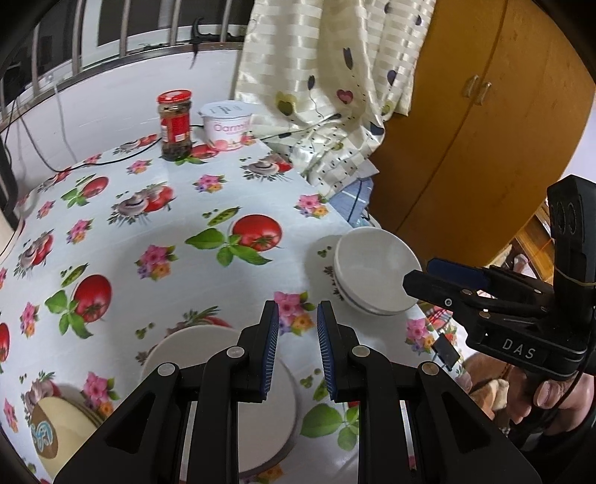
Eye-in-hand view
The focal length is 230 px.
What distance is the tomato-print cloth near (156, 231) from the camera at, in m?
0.274 m
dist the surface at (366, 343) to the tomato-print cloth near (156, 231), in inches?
12.0 in
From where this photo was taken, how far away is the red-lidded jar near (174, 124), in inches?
12.6 in
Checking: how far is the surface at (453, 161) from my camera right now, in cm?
65.2 cm
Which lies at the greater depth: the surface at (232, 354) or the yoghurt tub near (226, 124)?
The yoghurt tub near (226, 124)
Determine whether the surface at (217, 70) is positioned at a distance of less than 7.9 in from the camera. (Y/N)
N
